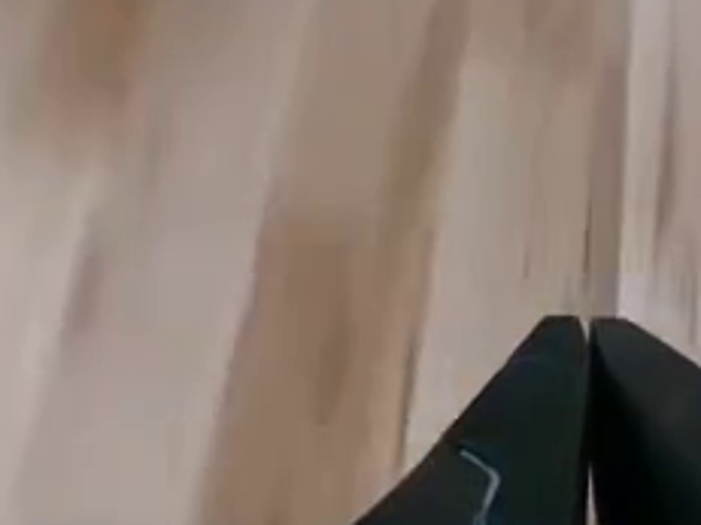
depth order the spot at (508, 22) vs the spot at (653, 283) - farther: the spot at (508, 22)
depth order the spot at (235, 371) vs the spot at (465, 508) - farther: the spot at (235, 371)
the spot at (183, 259) depth: 10 inches
the spot at (435, 89) observed depth: 10 inches
